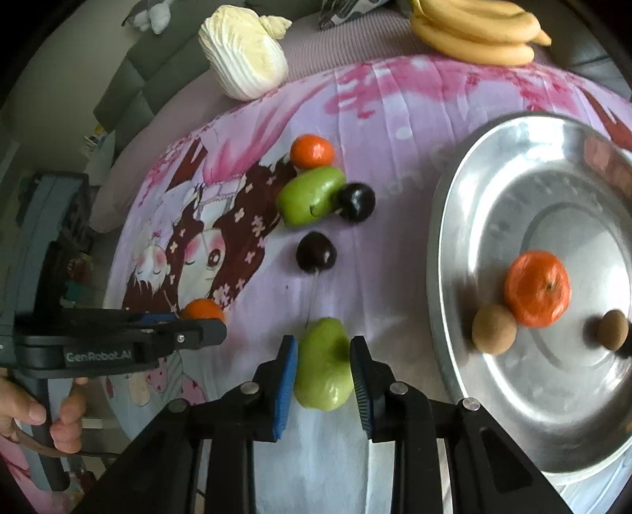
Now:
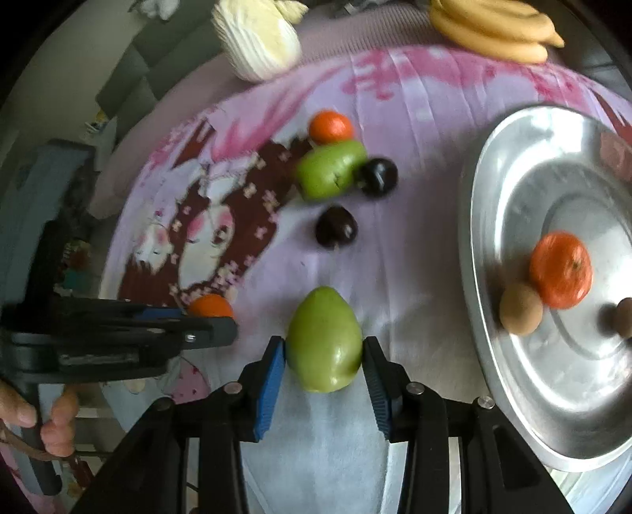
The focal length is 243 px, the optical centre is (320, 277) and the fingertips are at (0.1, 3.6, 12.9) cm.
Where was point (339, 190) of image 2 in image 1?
[316, 218]
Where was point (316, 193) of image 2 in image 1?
[297, 220]
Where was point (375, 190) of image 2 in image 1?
[352, 216]
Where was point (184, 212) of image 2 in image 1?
[180, 235]
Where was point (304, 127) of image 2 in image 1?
[288, 151]
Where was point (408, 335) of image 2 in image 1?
[383, 355]
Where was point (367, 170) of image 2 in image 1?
[345, 196]
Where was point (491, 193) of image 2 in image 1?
[467, 212]
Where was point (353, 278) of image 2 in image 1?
[333, 301]
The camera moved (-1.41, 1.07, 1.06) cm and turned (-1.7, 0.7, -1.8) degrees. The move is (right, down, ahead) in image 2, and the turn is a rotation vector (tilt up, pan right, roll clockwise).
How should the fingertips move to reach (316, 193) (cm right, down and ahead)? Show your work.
In image 1: (297, 220)
Lens distortion: small
With the camera's turn undone = (297, 220) rotated by (1.7, -0.7, 1.8) degrees = (296, 212)
Shift in x = 296 − 316 = -20 px
Pixels from centre = 296 − 320 = -24 px
Depth = (focal length × move right − pixels from centre × move ahead) / shift = (243 × (-1.41) − (-24) × 1.06) / (-20) = (-342.63 − (-25.44)) / (-20) = -317.19 / (-20) = 15.9 cm
Right of the camera ≈ -0.3 cm
Down from the camera ≈ -5.8 cm
From the fingertips = (right, down, depth) − fingertips = (-0.3, -5.8, 15.9) − (0.1, 3.6, 12.9) = (-0.4, -9.4, 3.0) cm
Is that point where the fingertips would close? no
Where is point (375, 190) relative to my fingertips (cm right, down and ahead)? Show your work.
In image 1: (352, 216)
Lens distortion: too large to triangulate
Estimated depth ≈ 14.3 cm
Right of the camera ≈ 3.5 cm
Down from the camera ≈ -5.5 cm
From the fingertips = (right, down, depth) − fingertips = (3.5, -5.5, 14.3) − (0.1, 3.6, 12.9) = (3.4, -9.1, 1.4) cm
Is that point where the fingertips would close? no
